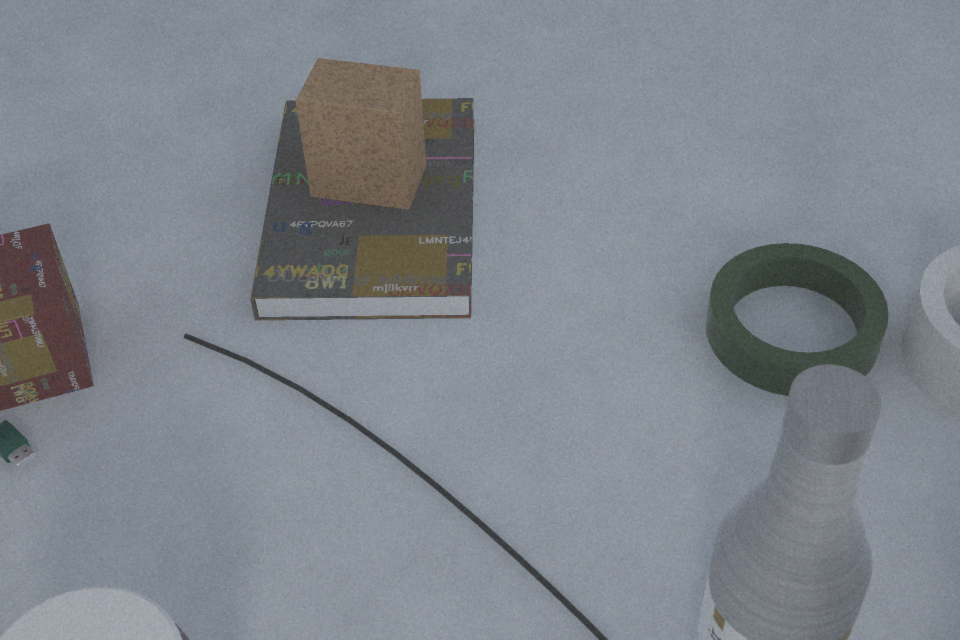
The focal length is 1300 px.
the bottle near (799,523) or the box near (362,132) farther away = The box.
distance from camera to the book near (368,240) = 80.1 cm.
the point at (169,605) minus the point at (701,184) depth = -20.9 cm.
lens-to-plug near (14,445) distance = 71.0 cm.
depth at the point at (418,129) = 81.2 cm.
